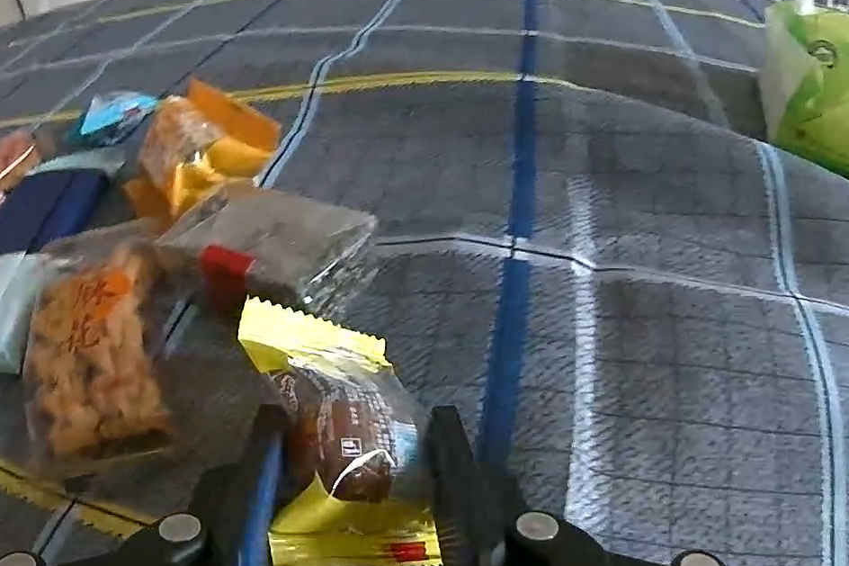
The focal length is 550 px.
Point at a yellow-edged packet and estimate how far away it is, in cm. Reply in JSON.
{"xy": [352, 447], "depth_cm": 10.1}
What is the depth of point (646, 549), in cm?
10.3
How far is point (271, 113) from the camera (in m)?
0.270
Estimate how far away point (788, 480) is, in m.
0.105
